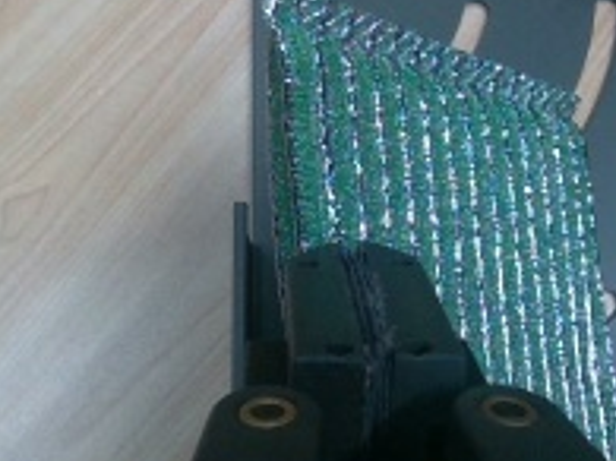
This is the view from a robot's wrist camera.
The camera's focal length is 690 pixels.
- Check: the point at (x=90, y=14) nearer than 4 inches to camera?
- No.
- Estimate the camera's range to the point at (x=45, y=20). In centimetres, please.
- 22.4 centimetres.
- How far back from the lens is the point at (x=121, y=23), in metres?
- 0.224 metres.
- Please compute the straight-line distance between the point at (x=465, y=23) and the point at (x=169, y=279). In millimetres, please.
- 122 millimetres.
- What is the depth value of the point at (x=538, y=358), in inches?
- 6.1 inches.
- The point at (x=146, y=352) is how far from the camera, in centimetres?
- 19.3 centimetres.
